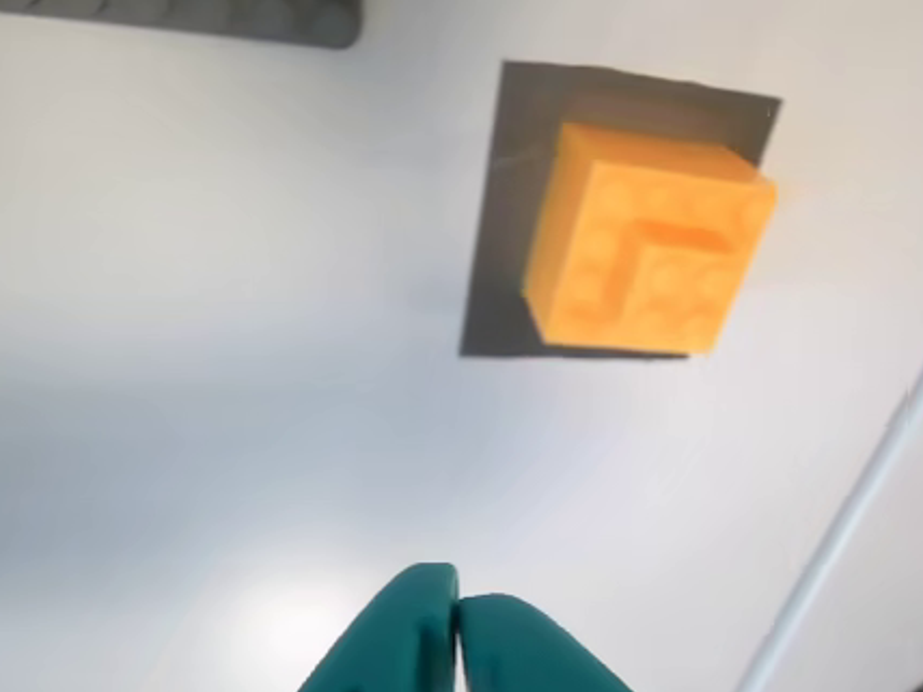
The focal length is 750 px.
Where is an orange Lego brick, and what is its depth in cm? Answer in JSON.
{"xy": [650, 229], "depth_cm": 11.2}
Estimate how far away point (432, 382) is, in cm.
14.8
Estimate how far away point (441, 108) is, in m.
0.116
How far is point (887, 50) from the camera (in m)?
0.124
